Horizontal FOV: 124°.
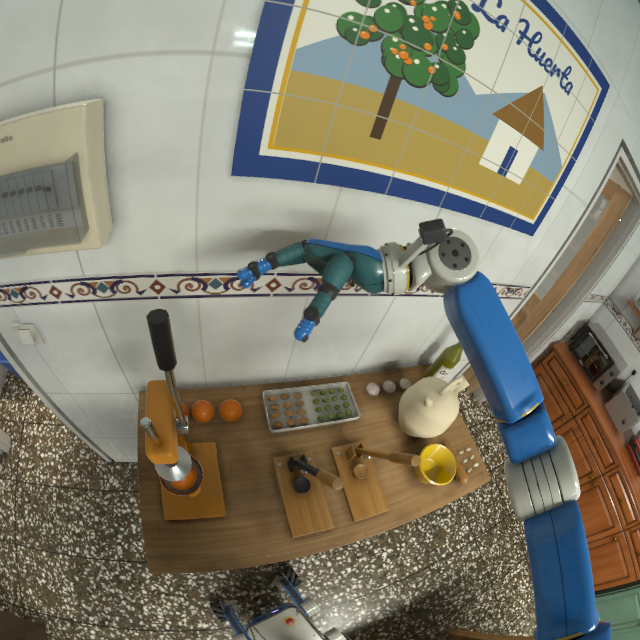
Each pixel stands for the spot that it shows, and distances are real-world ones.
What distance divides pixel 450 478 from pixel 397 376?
1.482 feet

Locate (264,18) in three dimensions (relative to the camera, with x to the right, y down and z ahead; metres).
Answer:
(-0.078, -0.424, 0.255)

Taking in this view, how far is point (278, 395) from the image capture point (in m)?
0.93

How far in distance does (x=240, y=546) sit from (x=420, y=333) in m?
0.88

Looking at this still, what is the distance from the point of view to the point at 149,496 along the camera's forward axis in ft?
1.98

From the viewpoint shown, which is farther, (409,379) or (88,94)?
(409,379)

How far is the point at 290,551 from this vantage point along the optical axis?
0.61 m

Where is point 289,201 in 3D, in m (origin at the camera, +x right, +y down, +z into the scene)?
(-0.057, -0.220, 0.517)

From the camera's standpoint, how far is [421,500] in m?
0.78

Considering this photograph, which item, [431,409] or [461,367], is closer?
[431,409]

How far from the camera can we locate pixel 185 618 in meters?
0.80

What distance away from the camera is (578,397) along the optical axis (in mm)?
1454

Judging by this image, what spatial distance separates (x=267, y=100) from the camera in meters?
0.36

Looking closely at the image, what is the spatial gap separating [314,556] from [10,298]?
5.516 feet

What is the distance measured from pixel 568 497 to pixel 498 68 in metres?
0.72

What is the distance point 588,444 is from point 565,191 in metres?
1.79

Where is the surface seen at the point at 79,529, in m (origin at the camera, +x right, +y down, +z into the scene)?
(-1.281, 1.116, 0.912)

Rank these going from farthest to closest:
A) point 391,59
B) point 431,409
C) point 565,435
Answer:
1. point 565,435
2. point 431,409
3. point 391,59

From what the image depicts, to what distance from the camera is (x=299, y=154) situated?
445 millimetres

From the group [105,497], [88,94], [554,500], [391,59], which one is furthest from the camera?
[105,497]

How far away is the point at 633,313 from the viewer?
1.33m

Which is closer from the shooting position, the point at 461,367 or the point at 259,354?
the point at 259,354

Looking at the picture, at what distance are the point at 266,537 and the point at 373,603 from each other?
1.14 m
